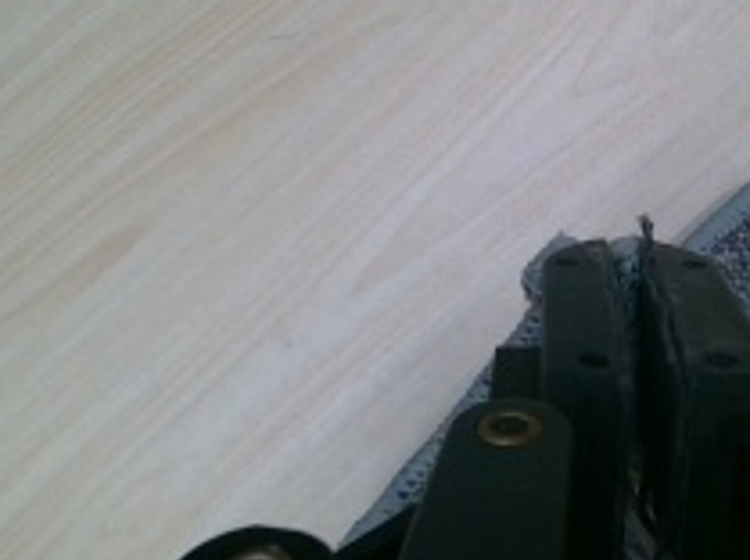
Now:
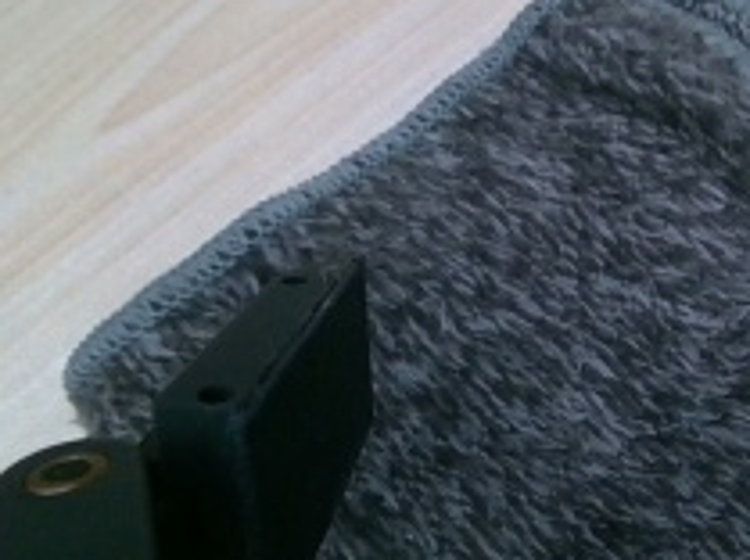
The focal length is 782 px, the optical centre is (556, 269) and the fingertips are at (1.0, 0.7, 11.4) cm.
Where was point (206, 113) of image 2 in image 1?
[439, 275]
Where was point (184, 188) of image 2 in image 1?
[425, 342]
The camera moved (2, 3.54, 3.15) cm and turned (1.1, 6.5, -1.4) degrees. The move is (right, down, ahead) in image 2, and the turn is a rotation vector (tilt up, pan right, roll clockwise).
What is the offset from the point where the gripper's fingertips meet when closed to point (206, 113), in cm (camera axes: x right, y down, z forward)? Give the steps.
Same point in image 1: (439, 275)
Lens distortion: small
With the camera's turn undone = (439, 275) rotated by (-1.1, -6.5, 1.4) degrees = (346, 286)
Parallax in y = 286 - 113 = 173 px
Pixels from centre = 286 - 269 = 17 px
Depth = (focal length * move down - pixels from centre * move ahead) / parallax = (782 * 3.54 - 17 * 3.15) / 173 = (2768.28 - 53.55) / 173 = 2714.73 / 173 = 15.7 cm
Right of the camera = (x - centre x) * depth / focal length = (206 - 556) * 15.7 / 782 = -7.0 cm
Down from the camera = (y - centre y) * depth / focal length = (113 - 269) * 15.7 / 782 = -3.1 cm
From the fingertips = (right, down, depth) - fingertips = (-7.0, -3.1, 15.7) - (1.0, 0.7, 11.4) = (-8.0, -3.8, 4.3) cm
Would closing now pinch that exact spot? no
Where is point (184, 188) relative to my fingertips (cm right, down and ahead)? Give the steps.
Same point in image 1: (425, 342)
Lens distortion: small
With the camera's turn undone = (425, 342) rotated by (-1.1, -6.5, 1.4) degrees = (329, 355)
Parallax in y = 355 - 188 = 167 px
Pixels from centre = 355 - 269 = 86 px
Depth = (focal length * move down - pixels from centre * move ahead) / parallax = (782 * 3.54 - 86 * 3.15) / 167 = (2768.28 - 270.9) / 167 = 2497.38 / 167 = 15.0 cm
Right of the camera = (x - centre x) * depth / focal length = (184 - 556) * 15.0 / 782 = -7.1 cm
Down from the camera = (y - centre y) * depth / focal length = (188 - 269) * 15.0 / 782 = -1.6 cm
From the fingertips = (right, down, depth) - fingertips = (-7.1, -1.6, 15.0) - (1.0, 0.7, 11.4) = (-8.1, -2.3, 3.6) cm
Would closing now pinch that exact spot? no
